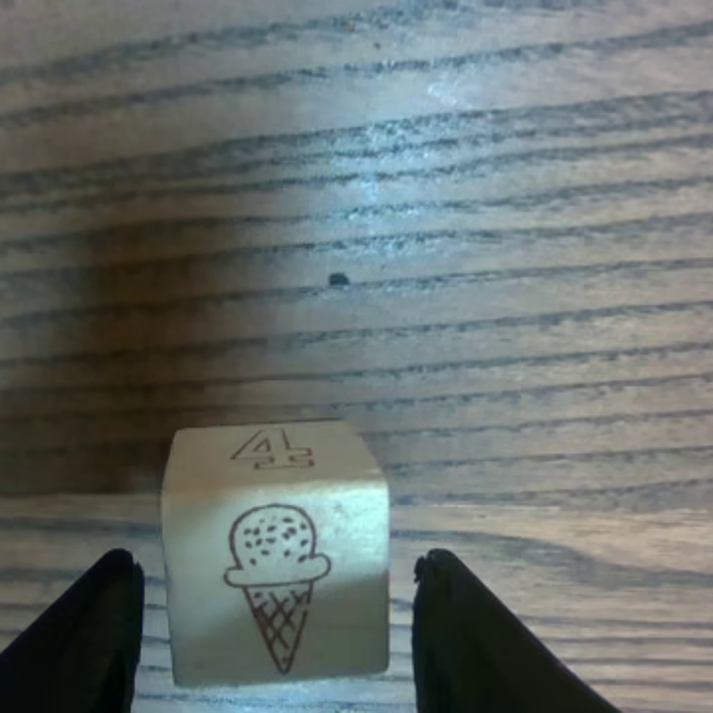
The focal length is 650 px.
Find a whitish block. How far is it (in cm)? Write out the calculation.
Pixel: (274, 492)
Opposite edges: (166, 559), (388, 545)
Apparent size = √((388 − 166)² + (559 − 545)²) = 222 px
Physical size ≈ 2.9 cm
Distance = focal length × physical size ÷ apparent size = 650 × 2.9 ÷ 222 = 8.5 cm
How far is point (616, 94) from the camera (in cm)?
10.6
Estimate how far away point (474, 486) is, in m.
0.12
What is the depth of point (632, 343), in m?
0.11
